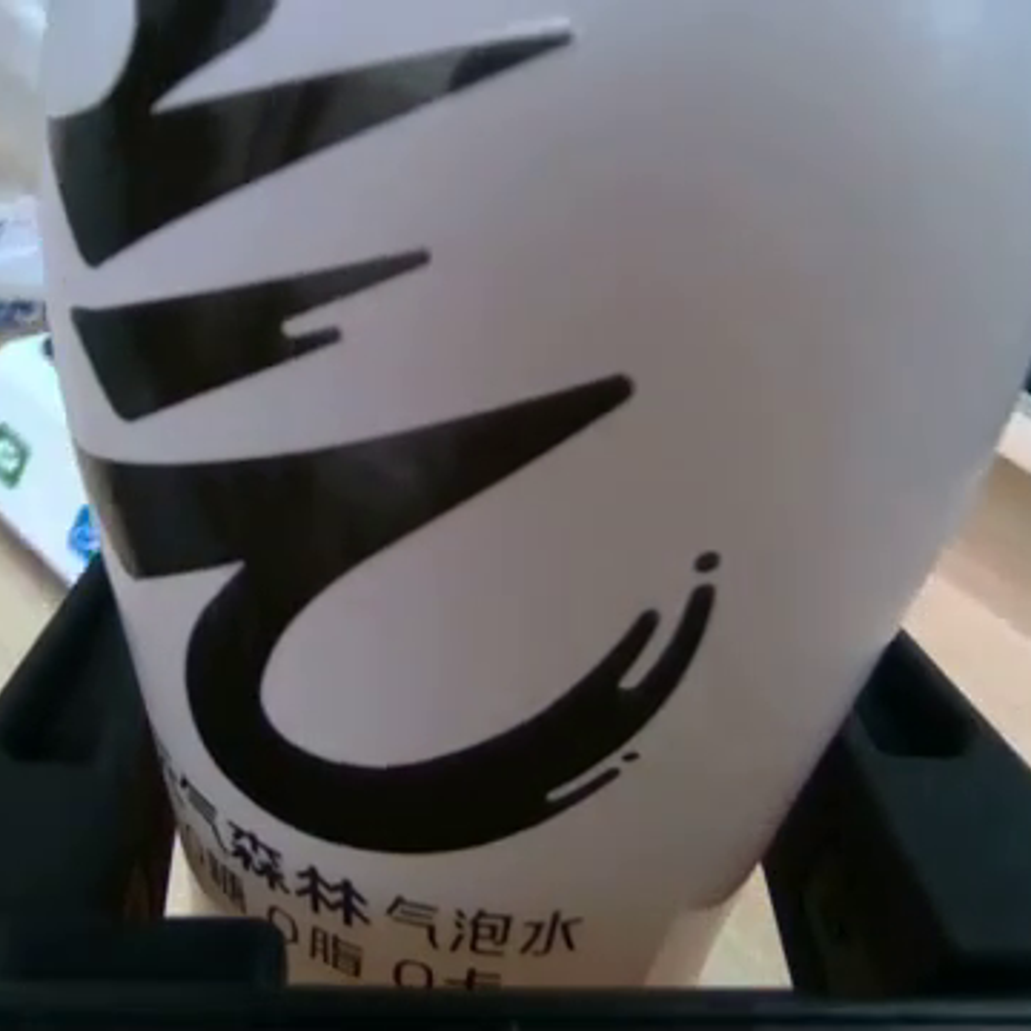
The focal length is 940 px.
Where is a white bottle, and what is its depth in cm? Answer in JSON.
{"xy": [585, 491], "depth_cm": 5.6}
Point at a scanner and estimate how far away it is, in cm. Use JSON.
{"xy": [30, 471], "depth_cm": 31.9}
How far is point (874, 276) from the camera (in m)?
0.05
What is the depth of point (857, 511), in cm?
6.0
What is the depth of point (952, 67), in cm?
4.8
